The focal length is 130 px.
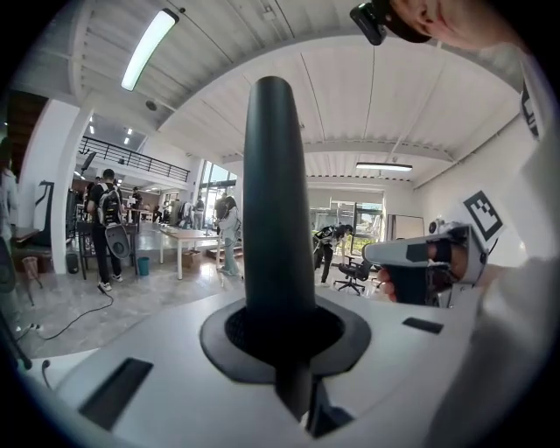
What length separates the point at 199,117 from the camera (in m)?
1.764

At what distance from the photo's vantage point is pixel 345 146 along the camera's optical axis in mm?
2113

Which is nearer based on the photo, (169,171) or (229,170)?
(229,170)

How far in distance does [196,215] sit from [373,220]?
258.28 inches

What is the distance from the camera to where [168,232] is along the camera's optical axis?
6.655 ft

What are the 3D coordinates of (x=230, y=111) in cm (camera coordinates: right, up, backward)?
(-80.2, 173.8, -169.6)

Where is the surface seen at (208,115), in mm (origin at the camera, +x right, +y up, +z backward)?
(-1235, 1786, -1758)

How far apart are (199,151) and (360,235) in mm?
5207

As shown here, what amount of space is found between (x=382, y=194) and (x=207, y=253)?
555.2cm

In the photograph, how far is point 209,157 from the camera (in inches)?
119.28

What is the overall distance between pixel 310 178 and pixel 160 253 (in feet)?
14.898

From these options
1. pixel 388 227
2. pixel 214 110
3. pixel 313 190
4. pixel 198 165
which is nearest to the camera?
pixel 214 110

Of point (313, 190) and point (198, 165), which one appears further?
point (198, 165)

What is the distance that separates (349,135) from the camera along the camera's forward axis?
1906 millimetres

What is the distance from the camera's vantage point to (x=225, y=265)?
2475 mm

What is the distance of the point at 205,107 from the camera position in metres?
1.538

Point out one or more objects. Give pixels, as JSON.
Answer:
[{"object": "handle", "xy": [276, 201]}]

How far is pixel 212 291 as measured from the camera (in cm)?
174.0
